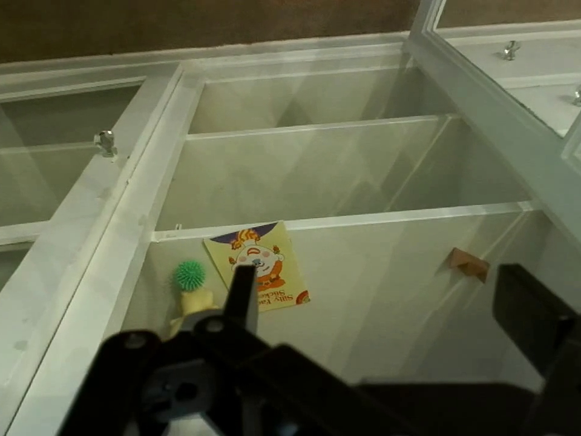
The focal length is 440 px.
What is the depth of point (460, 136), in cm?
80.2
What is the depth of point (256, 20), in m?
1.058
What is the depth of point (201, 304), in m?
0.565
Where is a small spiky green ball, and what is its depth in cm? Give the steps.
Pixel: (189, 271)
Edge pixels: (173, 276), (205, 276)
Apparent size = 205 - 173 = 32 px
Actual size ~ 4.2 cm
Depth = focal length * actual size / apparent size = 440 * 4.2 / 32 = 57.8 cm
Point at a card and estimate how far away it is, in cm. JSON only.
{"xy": [256, 246], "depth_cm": 56.8}
